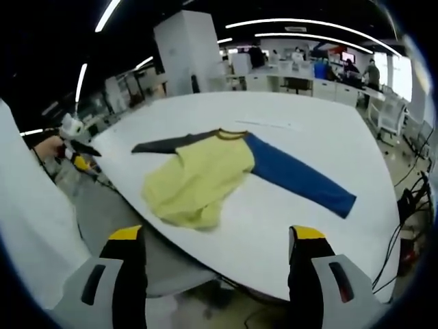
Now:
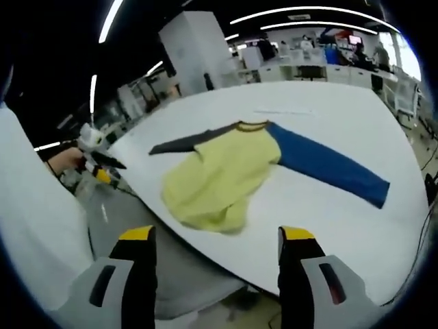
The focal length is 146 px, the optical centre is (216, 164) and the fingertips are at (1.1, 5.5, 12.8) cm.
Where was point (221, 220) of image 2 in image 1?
[196, 219]
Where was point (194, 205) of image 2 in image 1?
[172, 204]
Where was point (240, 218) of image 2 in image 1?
[214, 218]
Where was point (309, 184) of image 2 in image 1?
[278, 193]
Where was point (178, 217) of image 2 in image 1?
[157, 214]
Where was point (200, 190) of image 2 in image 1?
[179, 192]
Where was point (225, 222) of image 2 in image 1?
[200, 221]
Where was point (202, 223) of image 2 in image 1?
[179, 220]
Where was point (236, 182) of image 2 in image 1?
[212, 187]
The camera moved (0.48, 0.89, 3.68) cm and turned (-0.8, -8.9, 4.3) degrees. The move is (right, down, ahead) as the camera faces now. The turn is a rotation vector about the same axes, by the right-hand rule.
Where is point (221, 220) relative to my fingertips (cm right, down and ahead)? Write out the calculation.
In image 1: (196, 219)
Lens distortion: small
With the camera's turn undone = (196, 219) rotated by (0.8, 8.9, -4.3) degrees = (223, 217)
Parallax in y = 217 - 220 = -3 px, too small to triangulate
Depth by eye ~ 27.4 cm
Right of the camera ~ 1.0 cm
Down from the camera ~ 11.0 cm
Offset = (right, down, depth) - fingertips = (1.0, 11.0, 27.4) - (1.1, 5.5, 12.8) = (-0.1, 5.5, 14.6) cm
Between the fingers? no
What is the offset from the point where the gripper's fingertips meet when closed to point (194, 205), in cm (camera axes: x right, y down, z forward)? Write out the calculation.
In image 1: (172, 204)
Lens distortion: small
With the camera's turn undone = (172, 204) rotated by (0.8, 8.9, -4.3) degrees = (199, 203)
Parallax in x = 199 - 194 = 5 px, too small to triangulate
Depth by eye ~ 33.8 cm
Right of the camera ~ -5.4 cm
Down from the camera ~ 9.7 cm
Offset = (right, down, depth) - fingertips = (-5.4, 9.7, 33.8) - (1.1, 5.5, 12.8) = (-6.5, 4.2, 21.0) cm
Between the fingers? no
